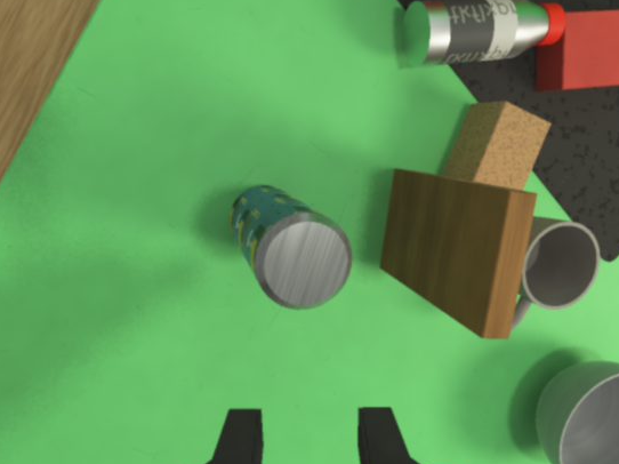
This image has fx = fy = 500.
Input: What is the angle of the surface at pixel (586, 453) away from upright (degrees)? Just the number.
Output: 34
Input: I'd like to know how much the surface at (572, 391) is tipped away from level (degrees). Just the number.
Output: 85
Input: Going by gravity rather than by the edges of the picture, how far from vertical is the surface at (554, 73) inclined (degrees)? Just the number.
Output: 0
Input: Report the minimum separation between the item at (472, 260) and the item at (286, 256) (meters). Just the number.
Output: 0.077
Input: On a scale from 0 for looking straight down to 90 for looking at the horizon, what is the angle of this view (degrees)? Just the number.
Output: 19
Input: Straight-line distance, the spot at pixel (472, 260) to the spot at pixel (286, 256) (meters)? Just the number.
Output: 0.115
